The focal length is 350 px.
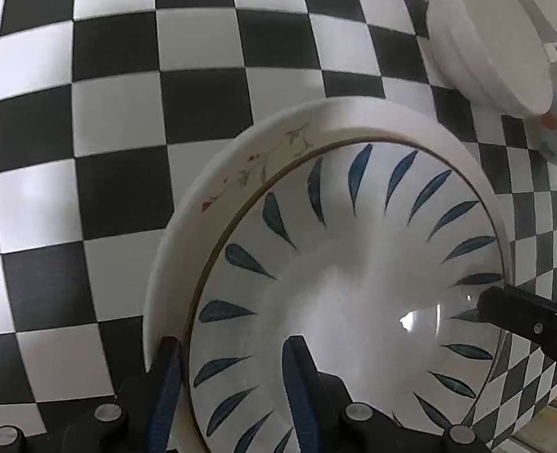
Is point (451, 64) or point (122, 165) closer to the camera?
point (122, 165)

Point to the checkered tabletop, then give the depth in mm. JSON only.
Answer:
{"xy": [0, 122], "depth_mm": 147}

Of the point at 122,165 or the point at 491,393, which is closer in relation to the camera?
the point at 122,165

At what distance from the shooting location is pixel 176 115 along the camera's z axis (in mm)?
184

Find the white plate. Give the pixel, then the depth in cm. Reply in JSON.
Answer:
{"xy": [172, 266], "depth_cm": 12.3}

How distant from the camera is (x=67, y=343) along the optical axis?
0.525 ft

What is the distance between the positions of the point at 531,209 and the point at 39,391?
1.489 feet

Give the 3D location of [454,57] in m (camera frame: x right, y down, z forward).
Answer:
(0.139, -0.131, 0.226)

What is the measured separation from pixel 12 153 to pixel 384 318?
0.757 feet

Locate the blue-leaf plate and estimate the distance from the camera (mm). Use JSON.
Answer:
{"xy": [349, 300], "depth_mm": 183}

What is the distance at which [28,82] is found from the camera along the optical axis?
15.3 cm

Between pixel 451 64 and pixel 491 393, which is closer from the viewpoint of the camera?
pixel 451 64

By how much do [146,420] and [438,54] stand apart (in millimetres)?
301

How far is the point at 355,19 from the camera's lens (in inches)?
9.00

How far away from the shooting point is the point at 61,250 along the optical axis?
161 mm

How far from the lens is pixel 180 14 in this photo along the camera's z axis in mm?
184

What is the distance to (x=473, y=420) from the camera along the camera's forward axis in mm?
281

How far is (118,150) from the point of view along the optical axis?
0.173 m

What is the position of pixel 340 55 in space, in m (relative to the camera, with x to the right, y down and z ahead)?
(0.045, -0.119, 0.222)

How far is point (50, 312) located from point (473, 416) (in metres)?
0.379
